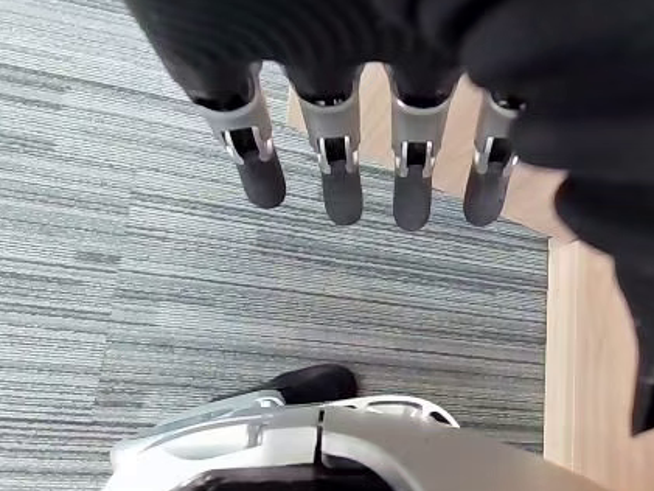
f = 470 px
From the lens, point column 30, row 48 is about 26.2 in away.
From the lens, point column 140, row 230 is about 24.6 in away.
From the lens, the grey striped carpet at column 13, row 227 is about 23.9 in away.
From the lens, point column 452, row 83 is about 4.1 in away.
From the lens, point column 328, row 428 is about 5.0 in away.
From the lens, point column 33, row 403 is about 22.0 in away.
